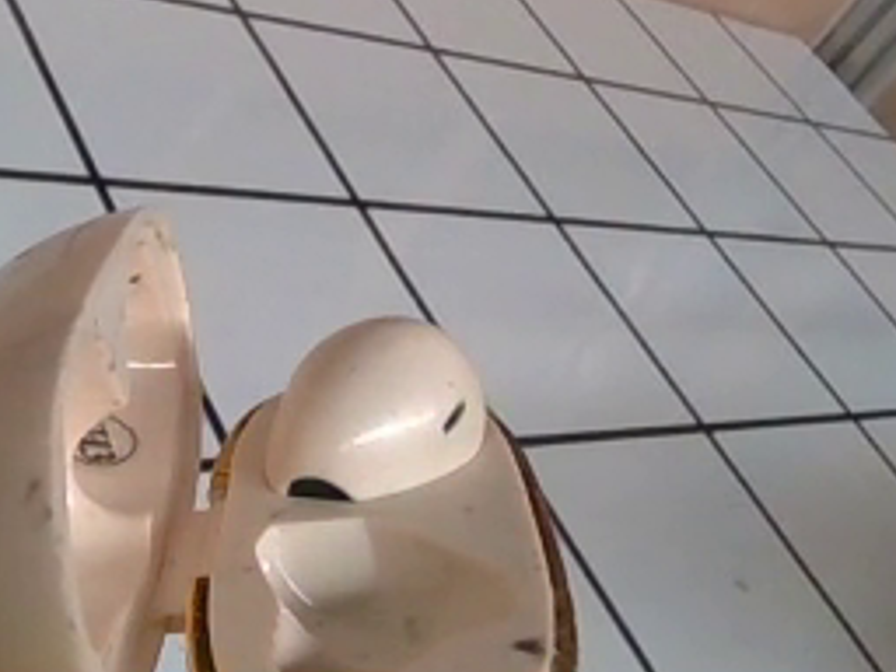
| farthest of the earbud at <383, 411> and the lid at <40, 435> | the earbud |
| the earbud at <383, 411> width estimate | 1.5 centimeters |
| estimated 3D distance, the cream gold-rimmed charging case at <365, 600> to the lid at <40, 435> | 2.7 centimeters |
